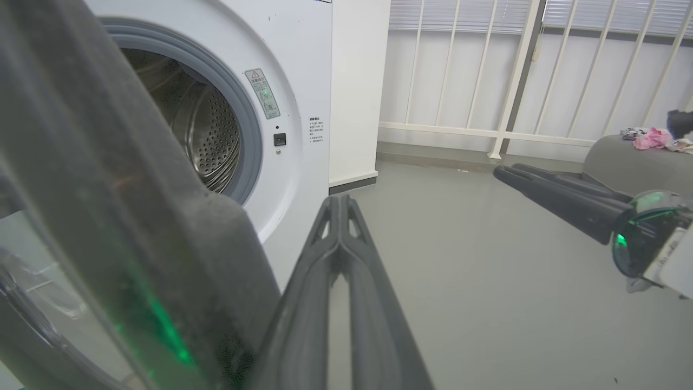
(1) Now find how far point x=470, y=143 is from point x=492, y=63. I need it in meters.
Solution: 0.50
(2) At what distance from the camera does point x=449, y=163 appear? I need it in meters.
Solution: 1.76
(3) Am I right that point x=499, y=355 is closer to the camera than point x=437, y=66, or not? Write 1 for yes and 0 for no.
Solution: 1
